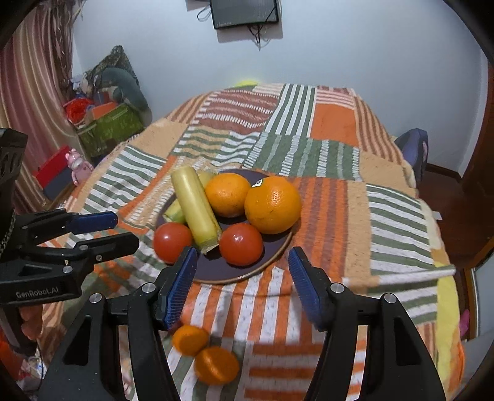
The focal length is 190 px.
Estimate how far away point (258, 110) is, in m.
0.461
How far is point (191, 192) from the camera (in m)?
0.225
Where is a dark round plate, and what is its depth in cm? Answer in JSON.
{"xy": [213, 269], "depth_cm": 20.8}
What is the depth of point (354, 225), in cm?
21.7
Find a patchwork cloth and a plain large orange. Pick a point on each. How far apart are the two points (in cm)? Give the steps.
Patchwork cloth: at (364, 227), depth: about 21.2 cm
Plain large orange: at (273, 205), depth: about 19.7 cm
Offset across the image: about 13.1 cm
Depth offset = 21.2 - 19.7 = 1.5 cm
Straight-line distance = sqrt(offset across the image^2 + depth offset^2) = sqrt(13.1^2 + 1.5^2) = 13.2 cm
